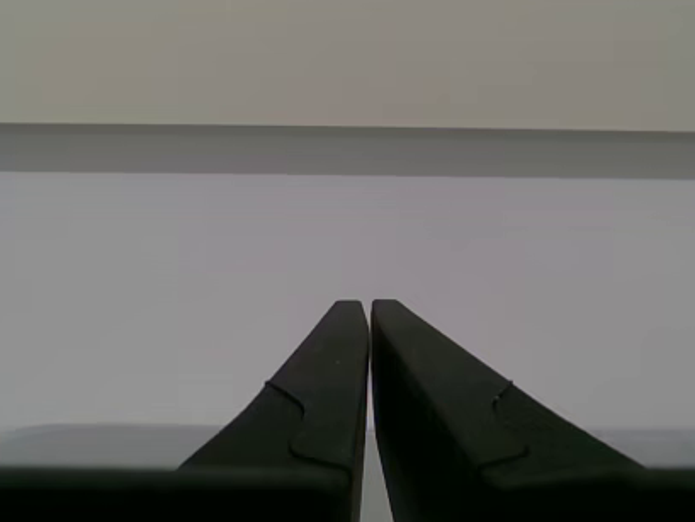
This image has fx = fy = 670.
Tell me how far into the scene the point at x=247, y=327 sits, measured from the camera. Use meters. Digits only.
0.594

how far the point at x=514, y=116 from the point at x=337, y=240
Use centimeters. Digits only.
17.5

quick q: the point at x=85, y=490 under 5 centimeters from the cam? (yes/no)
yes

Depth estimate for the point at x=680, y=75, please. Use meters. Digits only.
0.487

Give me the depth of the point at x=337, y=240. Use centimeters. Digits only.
56.7

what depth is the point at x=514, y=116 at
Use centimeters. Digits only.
49.0

